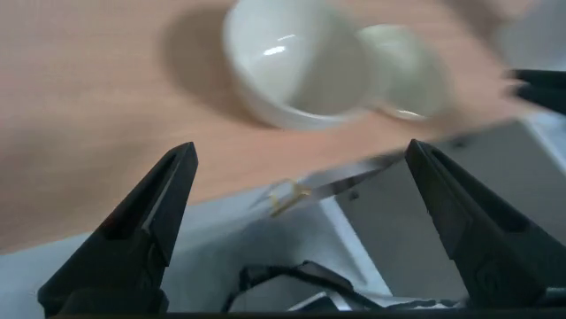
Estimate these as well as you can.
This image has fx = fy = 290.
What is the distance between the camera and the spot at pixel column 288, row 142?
27.5 cm

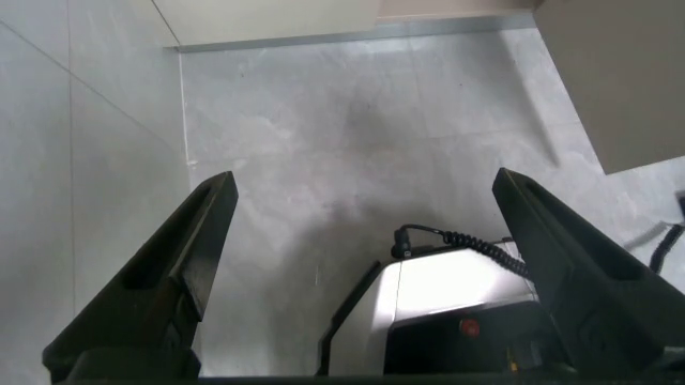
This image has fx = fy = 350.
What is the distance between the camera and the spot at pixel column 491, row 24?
86.0 cm

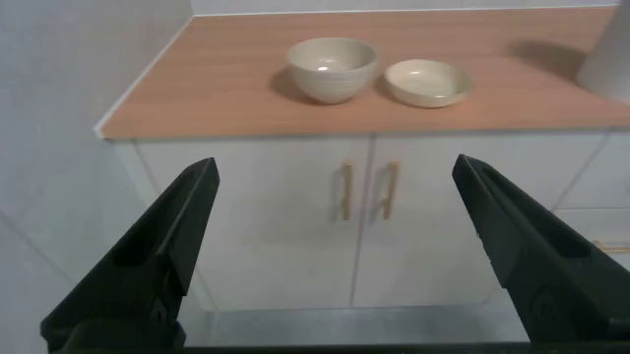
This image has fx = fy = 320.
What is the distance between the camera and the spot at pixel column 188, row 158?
47.6 cm

